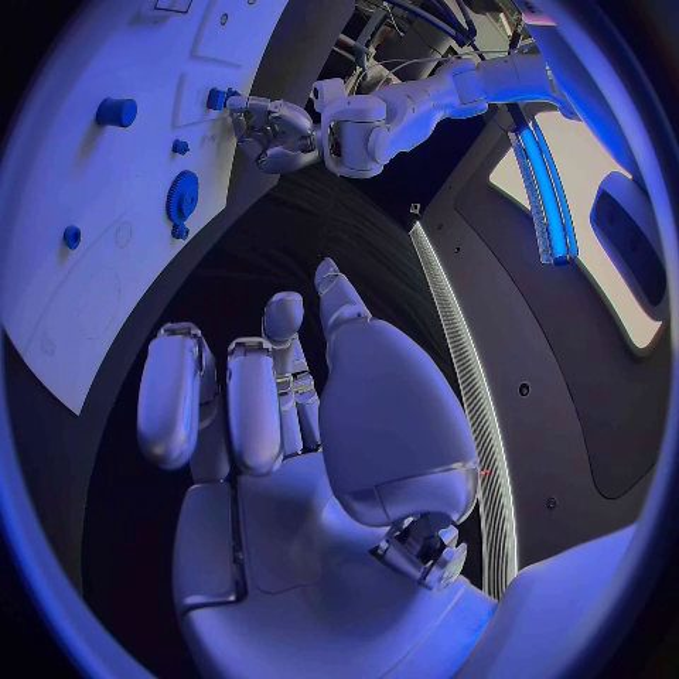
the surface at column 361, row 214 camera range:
199.3 cm
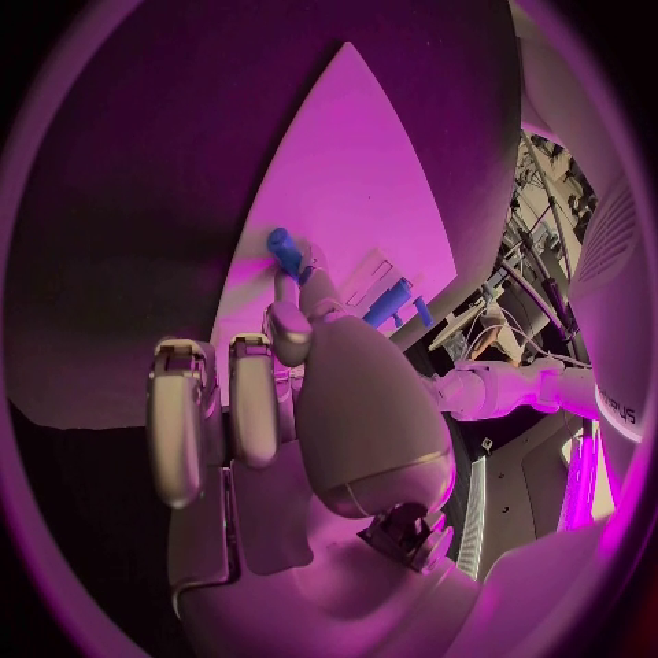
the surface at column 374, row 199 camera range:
11.7 cm
